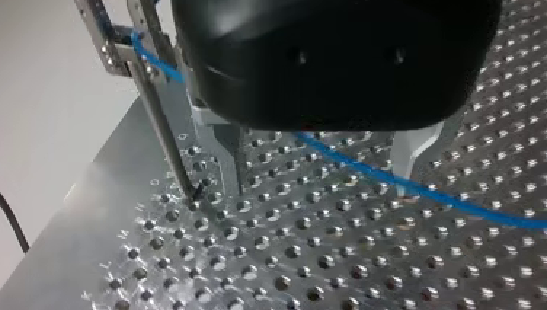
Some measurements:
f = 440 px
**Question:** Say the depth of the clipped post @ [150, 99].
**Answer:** 21.8 centimetres

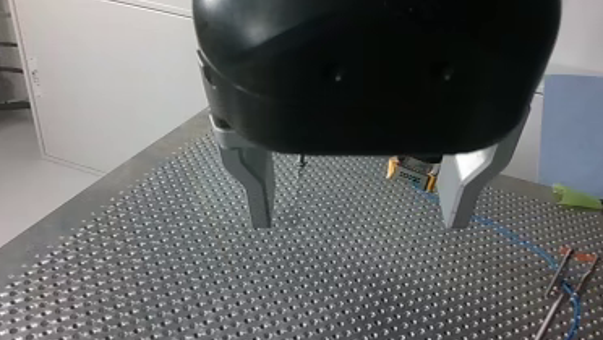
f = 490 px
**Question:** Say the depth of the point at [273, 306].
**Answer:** 57.8 centimetres

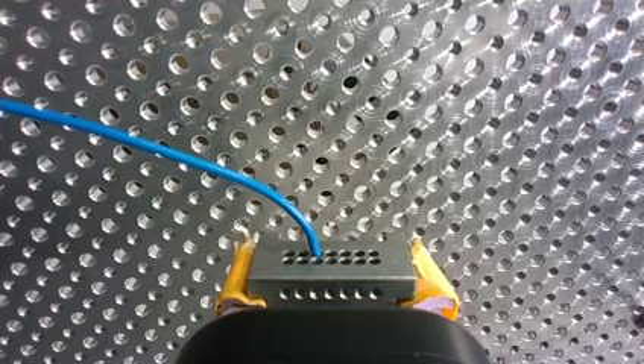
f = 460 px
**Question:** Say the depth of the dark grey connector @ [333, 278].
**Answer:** 11.0 centimetres

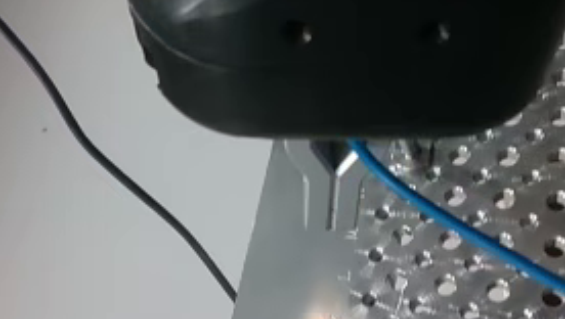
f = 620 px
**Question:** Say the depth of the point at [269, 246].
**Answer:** 28.9 centimetres

